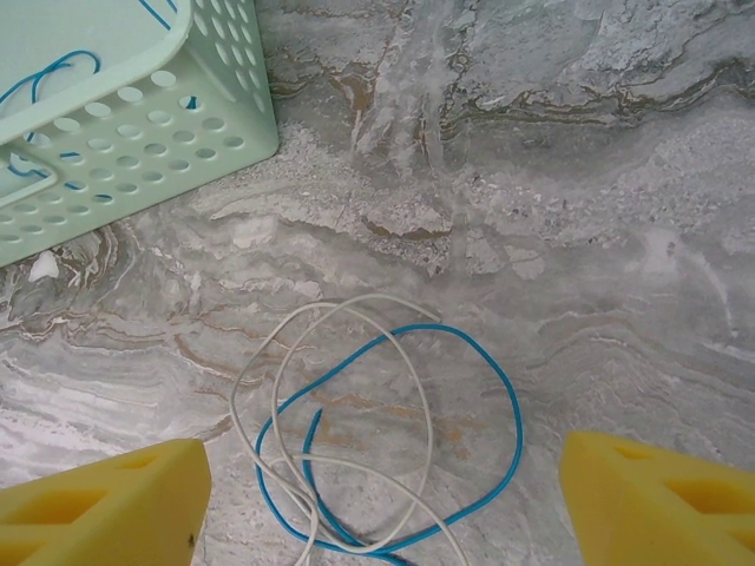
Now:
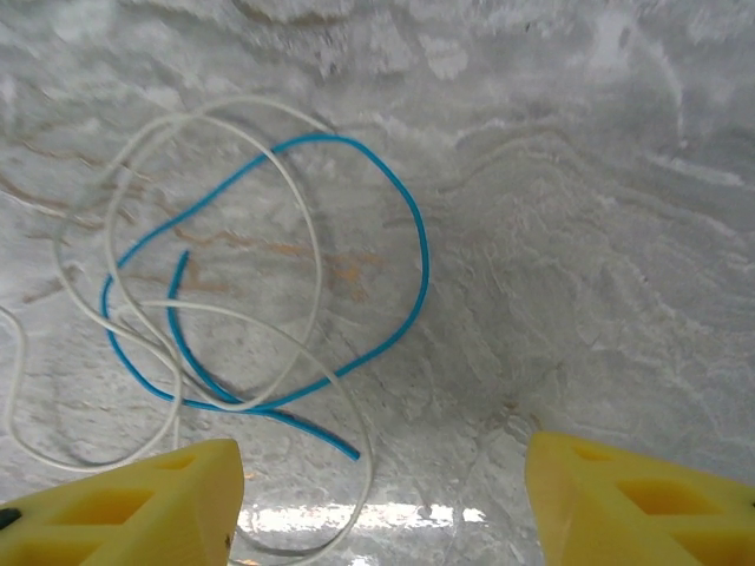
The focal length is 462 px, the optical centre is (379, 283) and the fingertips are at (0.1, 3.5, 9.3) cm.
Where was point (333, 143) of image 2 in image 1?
[439, 327]
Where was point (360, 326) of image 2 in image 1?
[464, 480]
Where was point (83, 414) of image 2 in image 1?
[226, 546]
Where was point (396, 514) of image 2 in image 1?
out of view
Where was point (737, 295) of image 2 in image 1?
out of view
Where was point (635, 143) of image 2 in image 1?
[691, 332]
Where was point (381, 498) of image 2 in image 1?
out of view
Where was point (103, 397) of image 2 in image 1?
[243, 532]
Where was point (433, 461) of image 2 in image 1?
out of view
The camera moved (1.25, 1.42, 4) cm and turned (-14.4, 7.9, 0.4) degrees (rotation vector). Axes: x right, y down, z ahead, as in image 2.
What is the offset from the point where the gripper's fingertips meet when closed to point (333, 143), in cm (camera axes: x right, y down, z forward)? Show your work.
Match in image 1: (439, 327)
Lens distortion: small
With the camera's turn undone = (439, 327) rotated by (14.4, -7.9, -0.4) degrees = (375, 210)
Parallax in y = 210 - 143 = 67 px
Pixels from centre = 210 - 283 = -73 px
Depth = (focal length * move down - pixels from centre * move ahead) / parallax = (462 * 1.42 - (-73) * 4) / 67 = (656.04 - (-292)) / 67 = 948.04 / 67 = 14.1 cm
Right of the camera = (x - centre x) * depth / focal length = (333 - 379) * 14.1 / 462 = -1.4 cm
Down from the camera = (y - centre y) * depth / focal length = (143 - 283) * 14.1 / 462 = -4.3 cm
From the fingertips = (right, down, depth) - fingertips = (-1.4, -4.3, 14.1) - (0.1, 3.5, 9.3) = (-1.5, -7.8, 4.8) cm
Is that point where the fingertips would close? no
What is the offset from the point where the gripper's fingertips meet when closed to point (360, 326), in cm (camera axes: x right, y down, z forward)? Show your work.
Match in image 1: (464, 480)
Lens distortion: small
With the camera's turn undone = (464, 480) rotated by (14.4, -7.9, -0.4) degrees = (396, 351)
Parallax in x = 396 - 360 = 36 px
Pixels from centre = 396 - 379 = 17 px
Depth = (focal length * move right - pixels from centre * move ahead) / parallax = (462 * 1.25 - 17 * 4) / 36 = (577.5 - 68) / 36 = 509.5 / 36 = 14.2 cm
Right of the camera = (x - centre x) * depth / focal length = (360 - 379) * 14.2 / 462 = -0.6 cm
Down from the camera = (y - centre y) * depth / focal length = (326 - 283) * 14.2 / 462 = 1.3 cm
From the fingertips = (right, down, depth) - fingertips = (-0.6, 1.3, 14.2) - (0.1, 3.5, 9.3) = (-0.7, -2.2, 4.9) cm
Is that point where the fingertips would close? no
